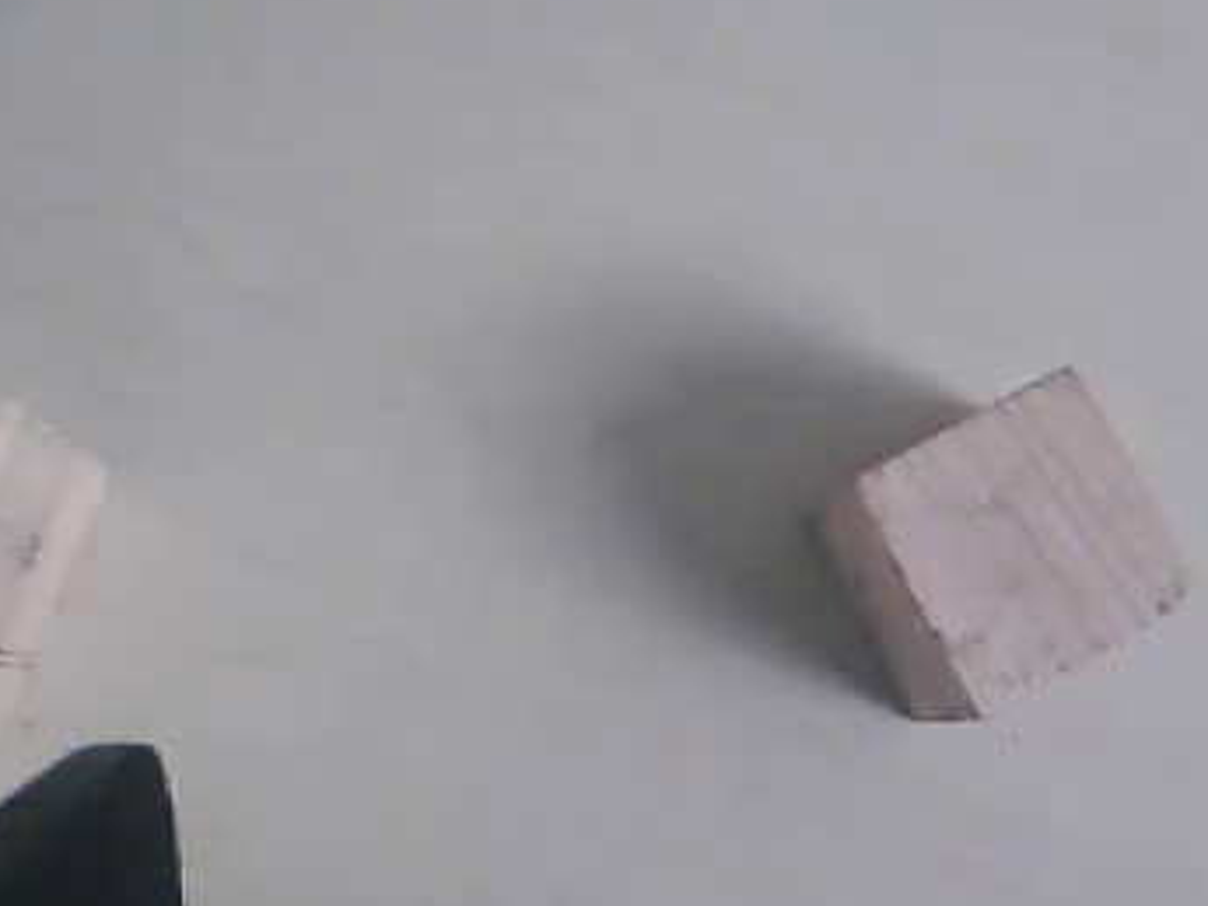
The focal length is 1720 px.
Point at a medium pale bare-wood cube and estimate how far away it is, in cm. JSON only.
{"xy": [1006, 550], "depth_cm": 31.7}
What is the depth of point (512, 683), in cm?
35.2
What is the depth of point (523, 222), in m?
0.374
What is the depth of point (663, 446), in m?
0.367
